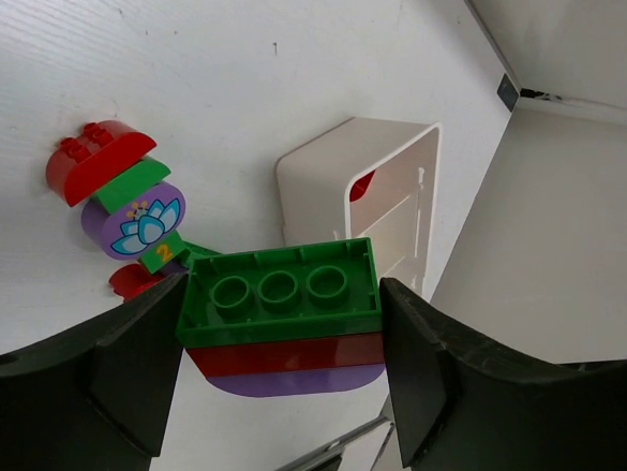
[request] Pixel x=416, y=263 — depth?
[reply] 50.8 centimeters
[request] Pixel x=257, y=75 — depth?
[reply] 33.5 centimeters
[request] Pixel x=378, y=147 — depth?
[reply] 36.3 centimeters
[request] Pixel x=372, y=184 — depth?
[reply] 47.4 centimeters
[request] Pixel x=626, y=118 — depth?
[reply] 74.3 centimeters
[request] Pixel x=167, y=260 — depth?
[reply] 30.1 centimeters
